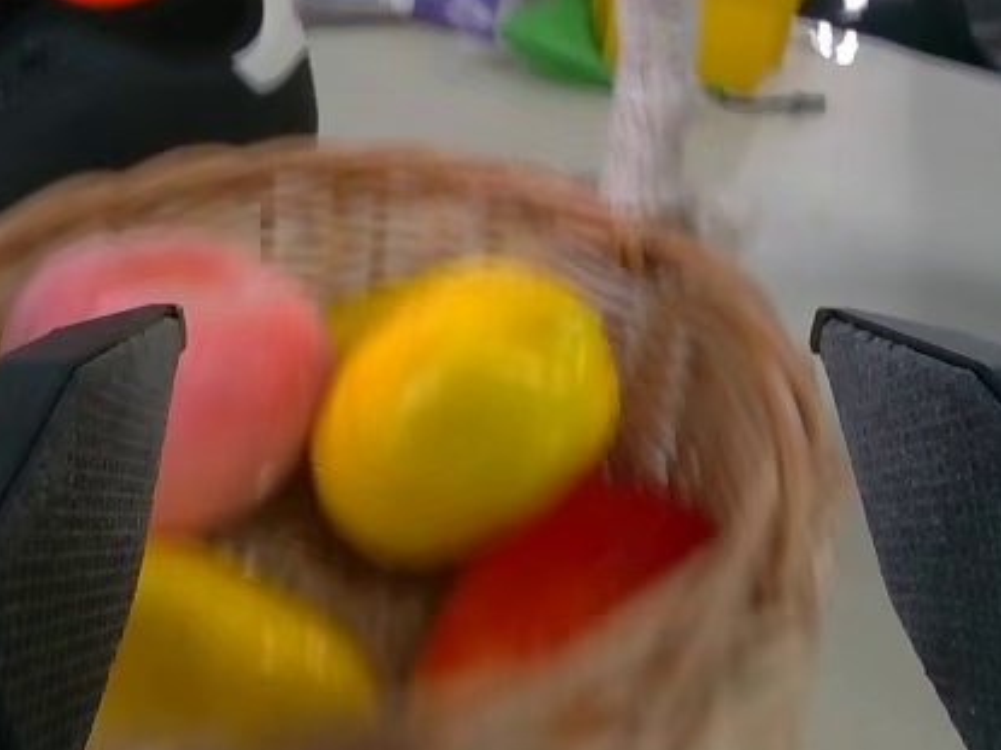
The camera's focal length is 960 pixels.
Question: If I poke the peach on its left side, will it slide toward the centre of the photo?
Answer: yes

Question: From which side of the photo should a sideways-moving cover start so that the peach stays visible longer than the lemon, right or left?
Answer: right

